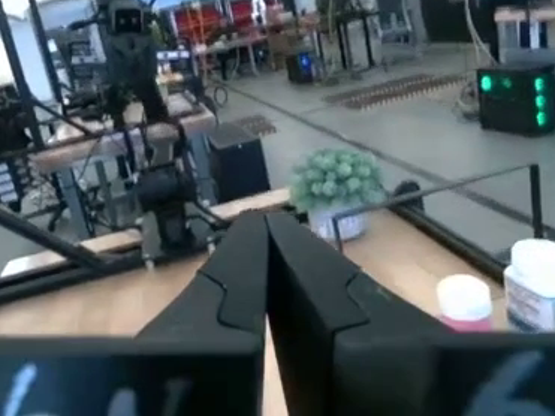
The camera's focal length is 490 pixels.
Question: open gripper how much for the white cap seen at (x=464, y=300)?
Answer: about 3.6 cm

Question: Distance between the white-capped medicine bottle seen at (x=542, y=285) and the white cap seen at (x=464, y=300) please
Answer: about 7.3 cm

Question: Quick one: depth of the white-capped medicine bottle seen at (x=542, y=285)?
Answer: about 38.5 cm

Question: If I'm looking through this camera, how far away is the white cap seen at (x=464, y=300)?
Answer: about 36.9 cm

